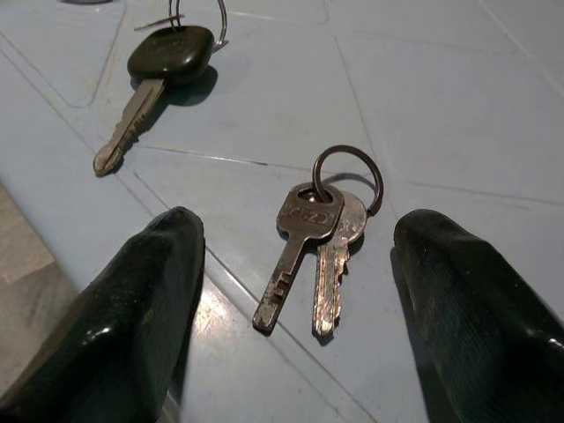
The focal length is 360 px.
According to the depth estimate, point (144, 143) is 12.9 cm from the camera.
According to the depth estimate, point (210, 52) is 14.5 cm from the camera.
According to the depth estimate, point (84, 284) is 9.4 cm from the camera.
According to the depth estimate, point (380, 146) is 13.8 cm from the camera.
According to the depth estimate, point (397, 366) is 9.0 cm from the camera.
